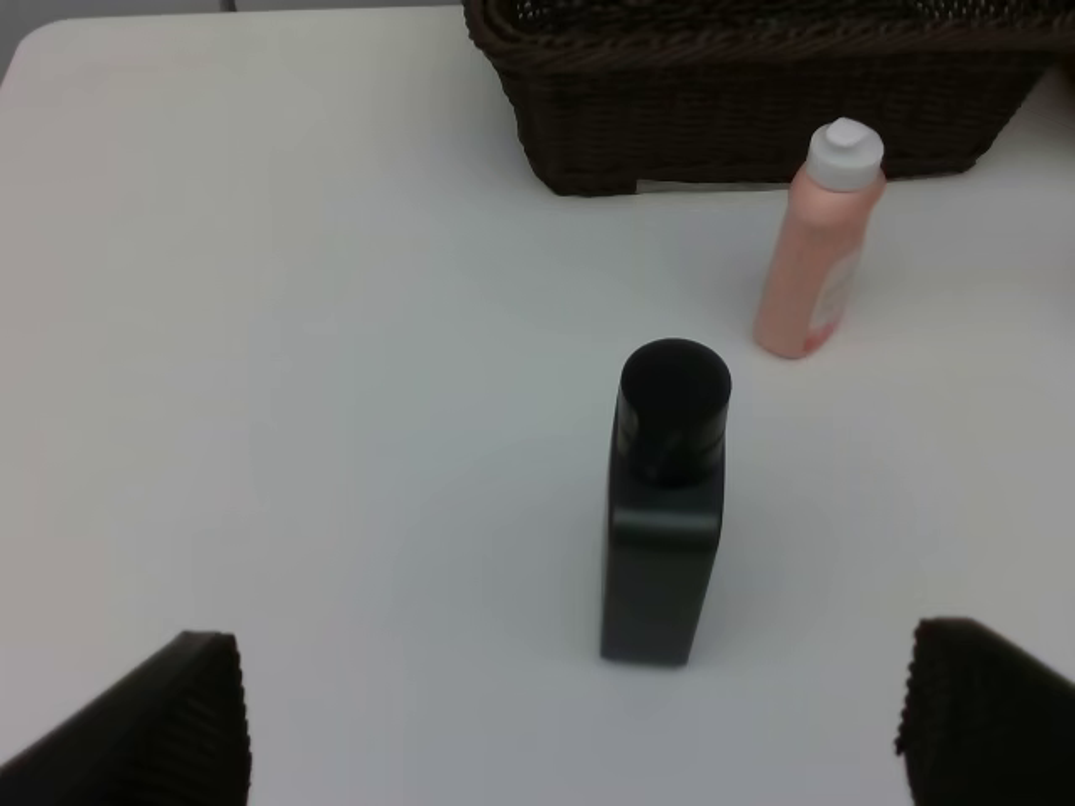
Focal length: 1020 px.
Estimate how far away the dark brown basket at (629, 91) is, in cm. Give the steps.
Real size: about 24.3 cm
Edges: (509, 97), (1023, 97)
Apparent size = 1023 - 509 = 514 px
Depth = focal length * real size / apparent size = 1020 * 24.3 / 514 = 48.2 cm
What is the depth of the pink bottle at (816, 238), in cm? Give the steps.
Real size: about 3.2 cm
Edges: (782, 227), (859, 252)
Apparent size = sqrt((859 - 782)^2 + (252 - 227)^2) = 81 px
Depth = focal length * real size / apparent size = 1020 * 3.2 / 81 = 40.3 cm
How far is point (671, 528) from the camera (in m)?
0.294
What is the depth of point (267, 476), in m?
0.429
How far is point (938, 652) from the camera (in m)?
0.112
